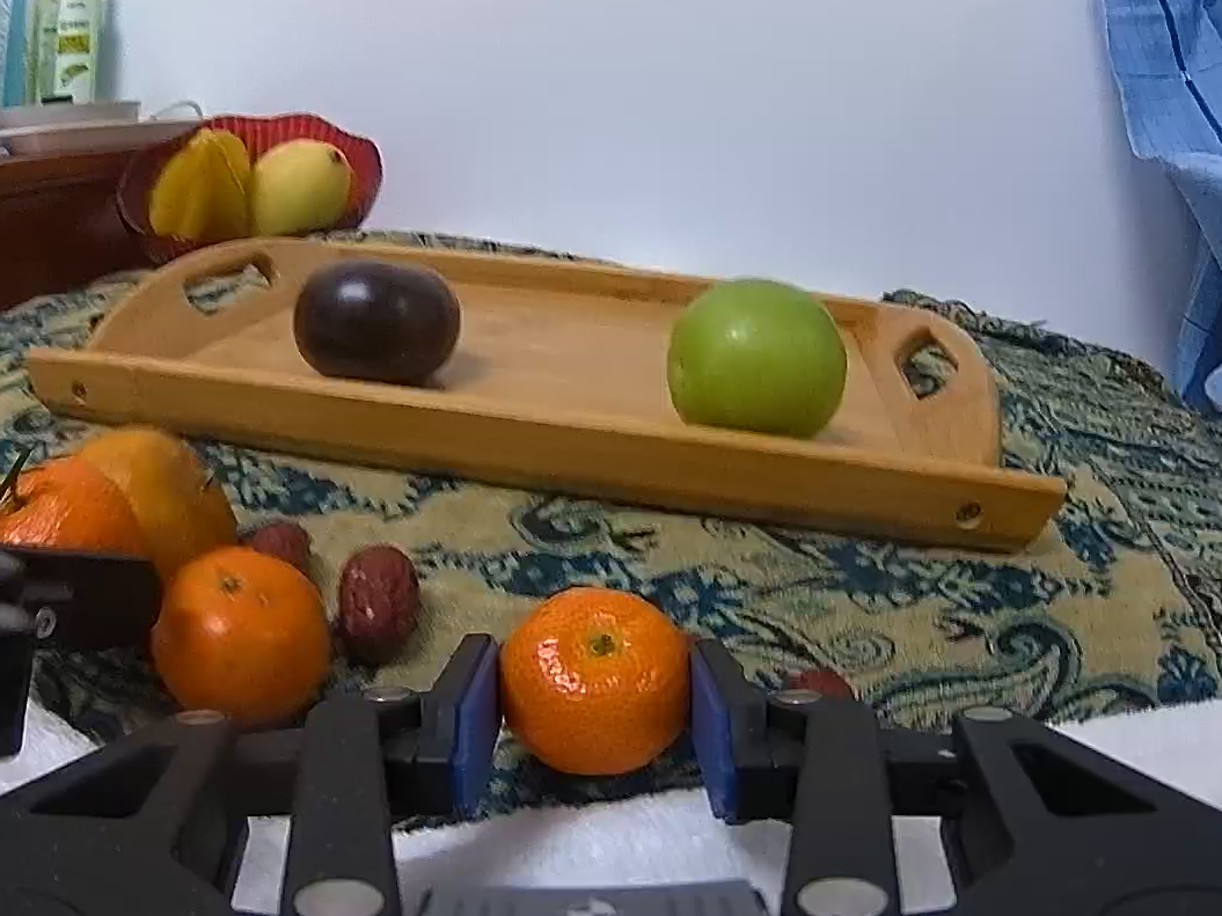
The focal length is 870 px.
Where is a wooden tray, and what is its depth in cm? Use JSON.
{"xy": [588, 347], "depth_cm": 40.3}
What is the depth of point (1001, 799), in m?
0.070
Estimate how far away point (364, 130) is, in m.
0.824
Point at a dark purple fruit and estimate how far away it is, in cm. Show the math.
Position in the image: (382, 322)
Edges: (294, 312), (459, 328)
Span in pixels = √((459 - 294)² + (328 - 312)²) = 166 px
Physical span ≈ 6.4 cm
Depth = focal length · physical span / span in pixels = 870 · 6.4 / 166 = 33.5 cm
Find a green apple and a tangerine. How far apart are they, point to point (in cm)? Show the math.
Green apple: pixel (755, 353), depth ≈ 26.9 cm
Tangerine: pixel (594, 667), depth ≈ 13.6 cm
Offset across the image ≈ 8.2 cm
Depth offset = 26.9 - 13.6 = 13.3 cm
Straight-line distance = √(offset across the image² + depth offset²) = √(8.2² + 13.3²) = 15.6 cm
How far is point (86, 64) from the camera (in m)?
0.719
